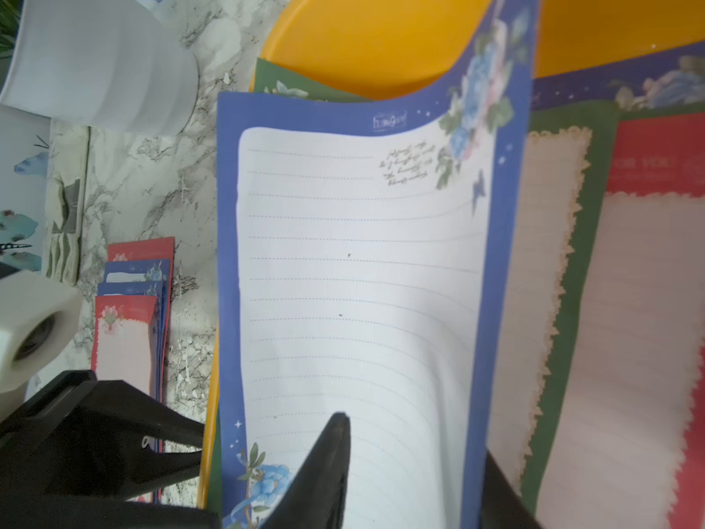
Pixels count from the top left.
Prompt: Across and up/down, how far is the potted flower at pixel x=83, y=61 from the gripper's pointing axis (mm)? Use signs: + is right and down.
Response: [-232, -115]

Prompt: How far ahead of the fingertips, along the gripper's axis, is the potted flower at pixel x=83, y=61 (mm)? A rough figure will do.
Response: 196

